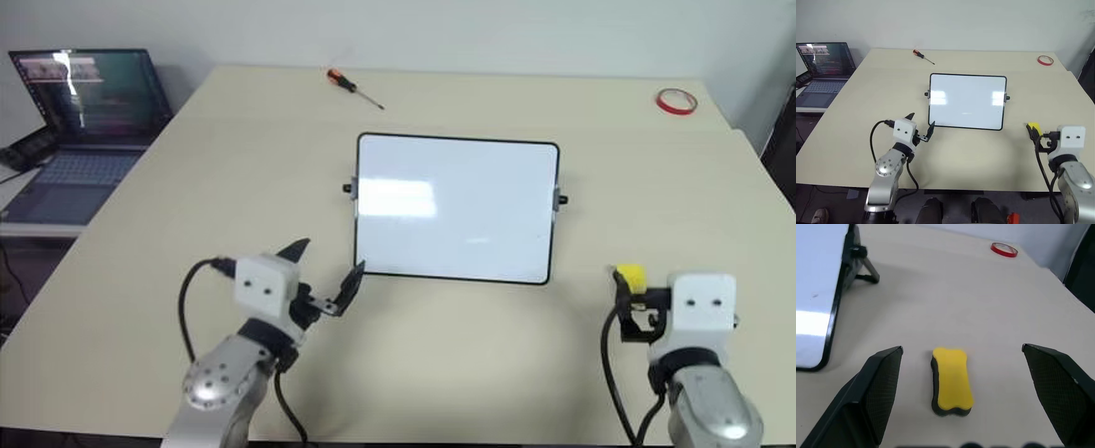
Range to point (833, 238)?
19.5cm
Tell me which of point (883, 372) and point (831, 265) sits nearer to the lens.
point (883, 372)
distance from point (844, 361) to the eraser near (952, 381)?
11.5cm
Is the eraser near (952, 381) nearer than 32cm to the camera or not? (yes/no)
yes
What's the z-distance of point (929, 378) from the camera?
20.0cm
